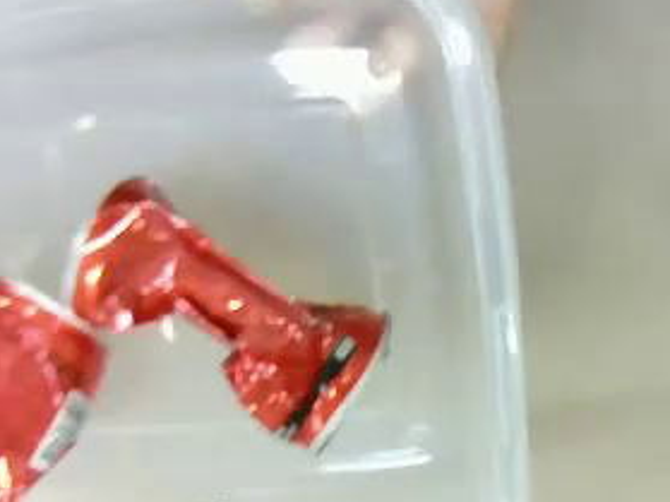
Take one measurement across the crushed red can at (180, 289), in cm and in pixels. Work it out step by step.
Physical span: about 9.3 cm
Edge pixels: (85, 236), (357, 389)
Apparent span = sqrt((357 - 85)^2 + (389 - 236)^2) = 312 px
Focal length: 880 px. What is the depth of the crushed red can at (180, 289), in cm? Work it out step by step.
Depth = focal length * physical span / apparent span = 880 * 9.3 / 312 = 26.2 cm
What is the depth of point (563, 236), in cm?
37.6
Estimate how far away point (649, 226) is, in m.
0.37
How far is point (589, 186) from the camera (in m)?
0.37
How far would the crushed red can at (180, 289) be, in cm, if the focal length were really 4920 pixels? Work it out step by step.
Depth = focal length * physical span / apparent span = 4920 * 9.3 / 312 = 146.7 cm
